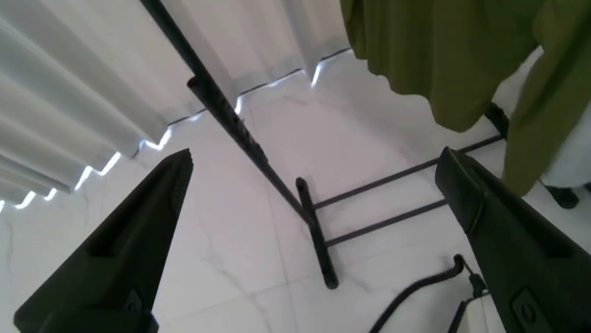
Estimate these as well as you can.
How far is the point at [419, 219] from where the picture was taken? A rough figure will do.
About 1.04 metres
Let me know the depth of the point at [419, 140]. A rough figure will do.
About 1.18 metres
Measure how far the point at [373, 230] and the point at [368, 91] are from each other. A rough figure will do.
About 0.60 metres
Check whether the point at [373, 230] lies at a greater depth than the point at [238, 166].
No
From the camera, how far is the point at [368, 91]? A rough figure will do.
About 1.35 metres
